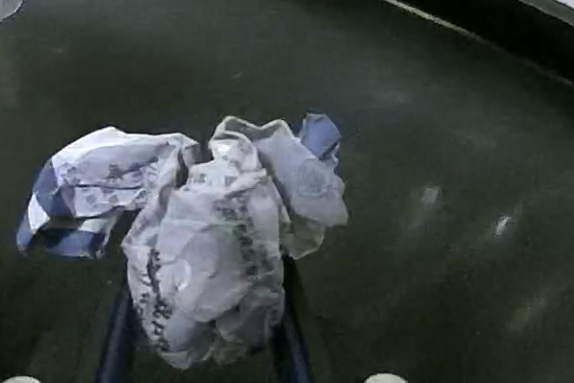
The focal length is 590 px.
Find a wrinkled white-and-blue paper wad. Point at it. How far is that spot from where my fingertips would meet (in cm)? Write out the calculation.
Where the fingertips would meet: at (210, 302), depth ≈ 12.9 cm
Wrinkled white-and-blue paper wad: at (219, 225), depth ≈ 10.9 cm
Forward = object depth − fingertip depth = 10.9 − 12.9 = -2.0 cm
Right of the fingertips ≈ 0.1 cm
Down from the fingertips ≈ -2.1 cm
Total distance = √(forward² + right² + down²) = √((-2.0)² + 0.1² + (-2.1)²) = 2.9 cm
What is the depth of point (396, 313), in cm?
23.4
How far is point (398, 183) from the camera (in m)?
0.275
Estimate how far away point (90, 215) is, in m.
0.120
